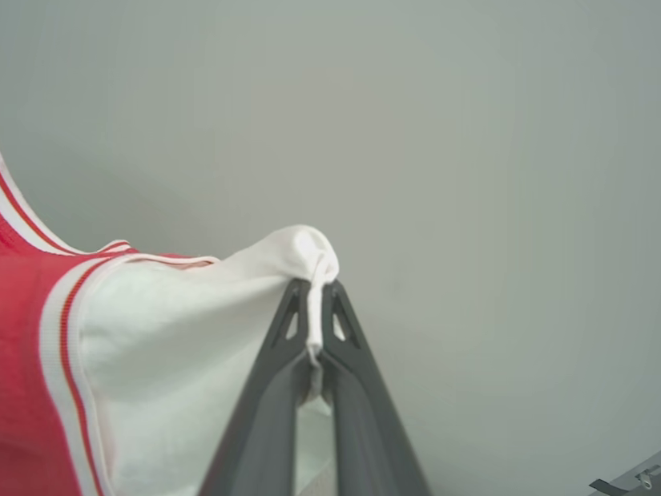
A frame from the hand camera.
> Is the spot at pixel (x=494, y=180) farther from the camera than the spot at pixel (x=100, y=223)? Answer in JSON.
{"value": false}
> From where this photo was taken, how far away is the spot at pixel (x=351, y=93), in millimeters? Answer in JSON.
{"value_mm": 358}
> Along the viewing direction, how far away is the spot at pixel (x=284, y=206), in millimeters? Answer in JSON.
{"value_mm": 438}
> Check if the spot at pixel (x=475, y=463) is closer to camera than the spot at pixel (x=489, y=181). Answer in JSON.
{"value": false}
> What's the z-distance of the spot at pixel (x=79, y=62) from the camera, in millimeters? Answer in JSON.
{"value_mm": 427}
